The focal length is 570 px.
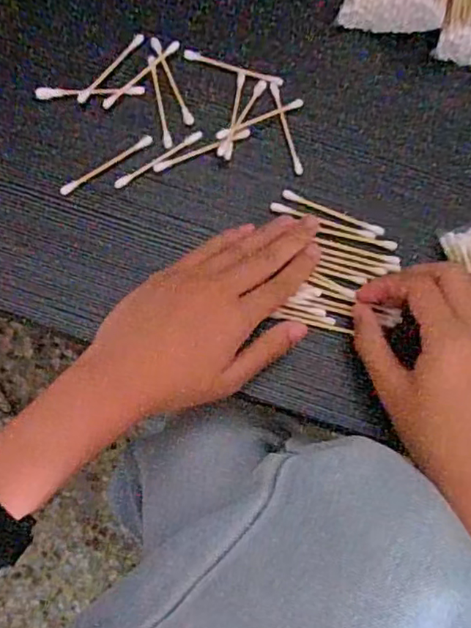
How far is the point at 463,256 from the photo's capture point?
38.2 cm

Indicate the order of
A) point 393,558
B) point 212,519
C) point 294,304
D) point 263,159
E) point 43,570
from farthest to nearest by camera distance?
point 43,570
point 263,159
point 294,304
point 212,519
point 393,558

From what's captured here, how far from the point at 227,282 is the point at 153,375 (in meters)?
0.070

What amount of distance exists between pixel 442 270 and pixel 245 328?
11.6 cm

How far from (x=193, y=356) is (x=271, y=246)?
8.6 cm

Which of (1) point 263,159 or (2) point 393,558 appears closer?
(2) point 393,558

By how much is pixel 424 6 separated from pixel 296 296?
21.7cm

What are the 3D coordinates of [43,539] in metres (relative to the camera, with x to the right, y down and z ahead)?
(-0.263, 0.309, 0.724)

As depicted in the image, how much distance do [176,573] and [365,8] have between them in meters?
0.387

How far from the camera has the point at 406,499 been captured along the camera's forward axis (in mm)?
265

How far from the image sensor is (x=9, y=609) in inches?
27.25

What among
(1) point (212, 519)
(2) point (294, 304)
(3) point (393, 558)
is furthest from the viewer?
(2) point (294, 304)

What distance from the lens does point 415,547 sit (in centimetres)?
25.1

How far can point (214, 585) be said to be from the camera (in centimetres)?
26.4

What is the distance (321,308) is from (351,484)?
129 millimetres

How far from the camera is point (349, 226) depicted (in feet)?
1.278

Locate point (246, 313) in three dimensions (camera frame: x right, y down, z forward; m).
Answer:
(0.005, 0.002, 0.332)

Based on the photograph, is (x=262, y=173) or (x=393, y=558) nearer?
(x=393, y=558)

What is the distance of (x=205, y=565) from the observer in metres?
0.273

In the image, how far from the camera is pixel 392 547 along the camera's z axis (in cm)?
24.8

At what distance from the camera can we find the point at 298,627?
0.240 m

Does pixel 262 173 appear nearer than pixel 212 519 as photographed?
No

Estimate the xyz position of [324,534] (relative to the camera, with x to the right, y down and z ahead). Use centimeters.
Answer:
(4.1, 10.3, 25.7)
